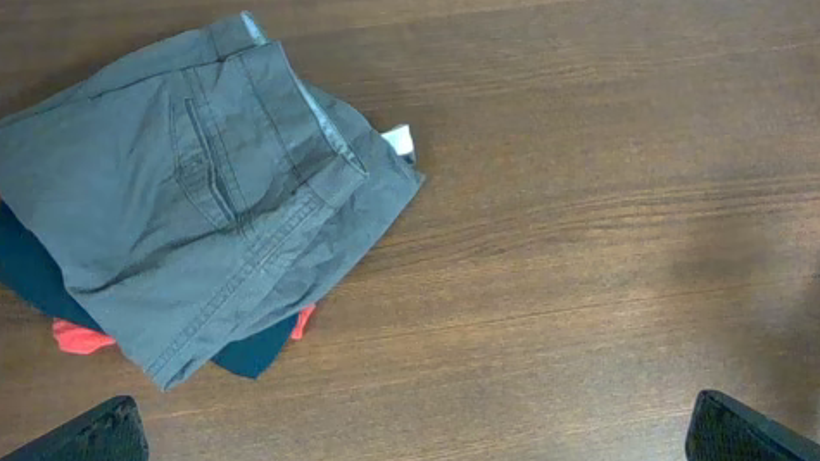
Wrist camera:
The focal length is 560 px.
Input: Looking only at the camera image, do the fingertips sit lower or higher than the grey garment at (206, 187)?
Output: lower
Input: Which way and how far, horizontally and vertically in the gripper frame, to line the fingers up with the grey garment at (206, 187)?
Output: 16.9 cm left, 9.4 cm down
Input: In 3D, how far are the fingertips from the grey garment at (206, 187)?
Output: 38.9 cm
